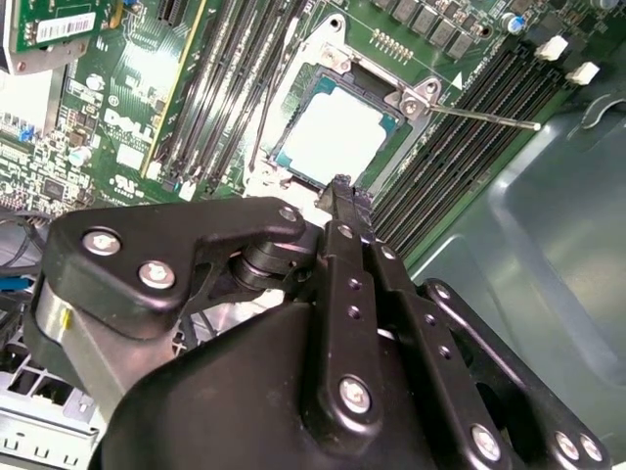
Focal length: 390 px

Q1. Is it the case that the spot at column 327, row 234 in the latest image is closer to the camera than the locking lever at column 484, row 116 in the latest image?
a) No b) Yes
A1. b) Yes

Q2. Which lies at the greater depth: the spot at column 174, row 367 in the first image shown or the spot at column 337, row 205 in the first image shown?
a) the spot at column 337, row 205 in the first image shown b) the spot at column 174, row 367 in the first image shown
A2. a) the spot at column 337, row 205 in the first image shown

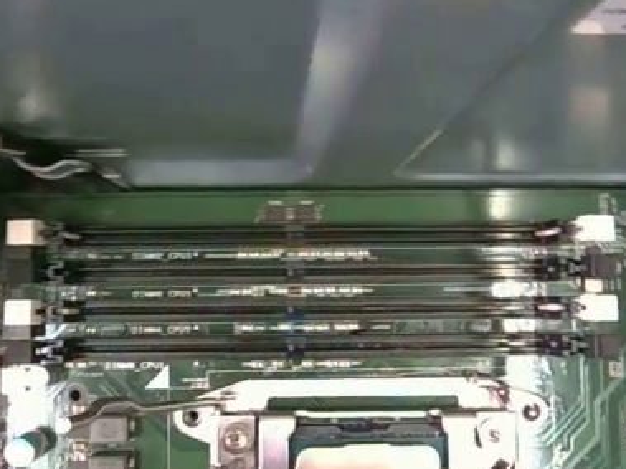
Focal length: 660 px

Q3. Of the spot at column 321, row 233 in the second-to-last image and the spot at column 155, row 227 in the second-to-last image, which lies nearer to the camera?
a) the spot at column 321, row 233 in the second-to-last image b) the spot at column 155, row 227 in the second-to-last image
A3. b) the spot at column 155, row 227 in the second-to-last image

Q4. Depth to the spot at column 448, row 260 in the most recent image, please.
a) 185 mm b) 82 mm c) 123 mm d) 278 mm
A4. a) 185 mm

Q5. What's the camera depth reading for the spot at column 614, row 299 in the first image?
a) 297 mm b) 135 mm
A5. b) 135 mm

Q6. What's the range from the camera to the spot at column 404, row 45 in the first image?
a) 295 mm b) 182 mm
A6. b) 182 mm

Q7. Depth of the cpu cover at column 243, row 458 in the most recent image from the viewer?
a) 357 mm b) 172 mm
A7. b) 172 mm

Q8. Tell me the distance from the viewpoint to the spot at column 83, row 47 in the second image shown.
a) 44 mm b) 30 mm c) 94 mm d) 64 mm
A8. c) 94 mm

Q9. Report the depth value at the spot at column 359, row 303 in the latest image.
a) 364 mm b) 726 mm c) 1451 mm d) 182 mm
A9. d) 182 mm

